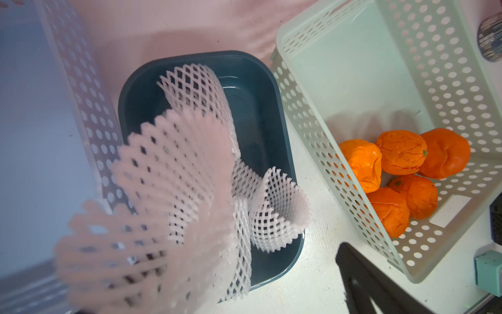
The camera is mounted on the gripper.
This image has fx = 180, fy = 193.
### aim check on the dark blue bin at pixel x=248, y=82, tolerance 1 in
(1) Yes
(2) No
(2) No

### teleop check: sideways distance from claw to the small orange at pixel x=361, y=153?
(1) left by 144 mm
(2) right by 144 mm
(2) right by 144 mm

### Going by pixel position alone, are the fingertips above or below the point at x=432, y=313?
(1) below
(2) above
(2) above

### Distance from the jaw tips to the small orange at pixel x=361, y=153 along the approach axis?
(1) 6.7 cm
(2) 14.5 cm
(2) 14.5 cm

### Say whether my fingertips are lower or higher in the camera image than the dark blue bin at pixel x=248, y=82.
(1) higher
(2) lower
(2) lower

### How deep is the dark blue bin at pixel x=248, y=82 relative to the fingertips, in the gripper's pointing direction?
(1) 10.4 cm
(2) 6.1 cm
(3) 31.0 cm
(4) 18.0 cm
(4) 18.0 cm

